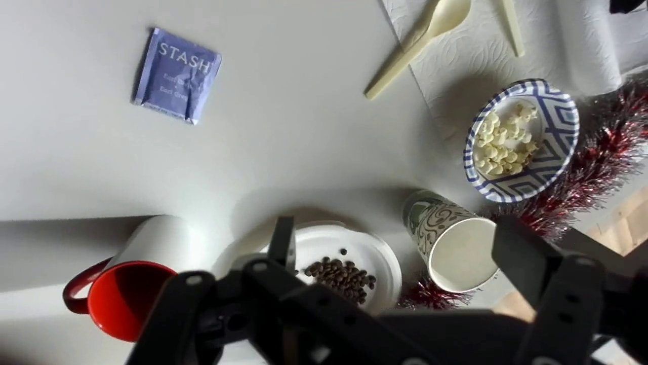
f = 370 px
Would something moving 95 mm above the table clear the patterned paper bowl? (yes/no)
yes

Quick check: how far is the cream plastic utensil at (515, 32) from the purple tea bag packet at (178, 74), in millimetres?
roughly 365 mm

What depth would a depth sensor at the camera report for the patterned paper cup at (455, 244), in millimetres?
Estimated at 423 mm.

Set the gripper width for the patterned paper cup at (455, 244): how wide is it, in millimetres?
Looks like 77 mm.

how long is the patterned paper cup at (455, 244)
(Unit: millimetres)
Estimated 113 mm.

